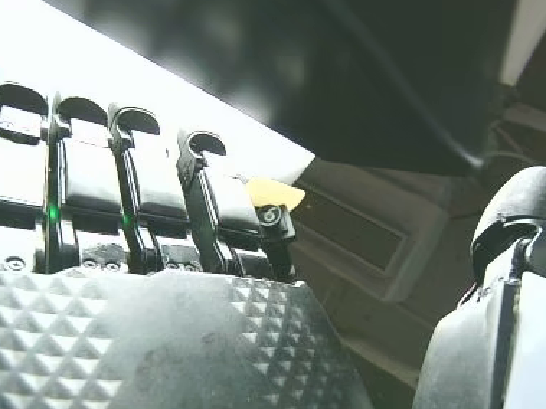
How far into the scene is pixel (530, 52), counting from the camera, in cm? approximately 194.5 cm
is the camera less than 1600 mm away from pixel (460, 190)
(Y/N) N
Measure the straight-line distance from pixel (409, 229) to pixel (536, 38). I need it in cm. approximately 95.8 cm
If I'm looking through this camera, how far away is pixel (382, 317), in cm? approximately 237.6 cm
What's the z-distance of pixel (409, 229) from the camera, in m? approximately 2.355 m
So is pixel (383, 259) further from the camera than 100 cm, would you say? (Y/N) Y
